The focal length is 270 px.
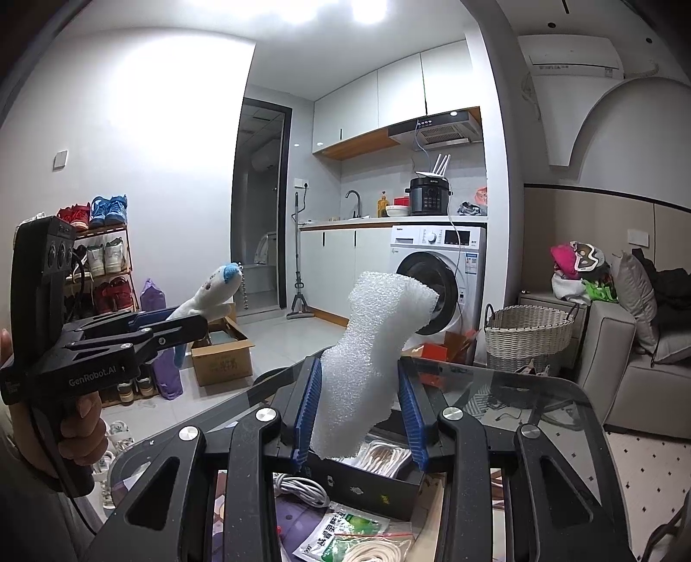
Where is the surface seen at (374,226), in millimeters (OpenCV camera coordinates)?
(109, -526, 1847)

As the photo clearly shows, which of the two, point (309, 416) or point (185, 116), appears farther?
point (185, 116)

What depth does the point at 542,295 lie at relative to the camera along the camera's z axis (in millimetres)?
1262

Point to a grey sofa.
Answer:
[626,359]

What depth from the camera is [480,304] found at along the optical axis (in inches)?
52.68

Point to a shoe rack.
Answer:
(104,268)

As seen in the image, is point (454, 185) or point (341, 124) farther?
point (341, 124)

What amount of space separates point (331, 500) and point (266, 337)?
5.962 ft

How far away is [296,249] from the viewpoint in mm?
2505

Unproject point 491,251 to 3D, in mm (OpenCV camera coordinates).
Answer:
(690, -253, 1246)

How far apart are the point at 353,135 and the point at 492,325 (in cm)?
188.9

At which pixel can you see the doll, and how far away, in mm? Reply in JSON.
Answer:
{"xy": [212, 294], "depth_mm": 173}

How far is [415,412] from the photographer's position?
0.08 metres

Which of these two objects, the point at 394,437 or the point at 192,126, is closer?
the point at 394,437

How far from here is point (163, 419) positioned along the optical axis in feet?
2.75

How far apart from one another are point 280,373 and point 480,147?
202.6cm

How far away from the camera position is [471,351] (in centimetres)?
136.7

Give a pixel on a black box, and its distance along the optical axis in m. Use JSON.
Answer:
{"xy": [367, 489], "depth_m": 0.218}

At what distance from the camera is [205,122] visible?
116.4 centimetres

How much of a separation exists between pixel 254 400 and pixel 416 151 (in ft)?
7.37

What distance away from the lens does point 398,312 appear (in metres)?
0.11

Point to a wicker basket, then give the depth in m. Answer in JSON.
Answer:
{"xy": [529, 333], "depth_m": 0.930}
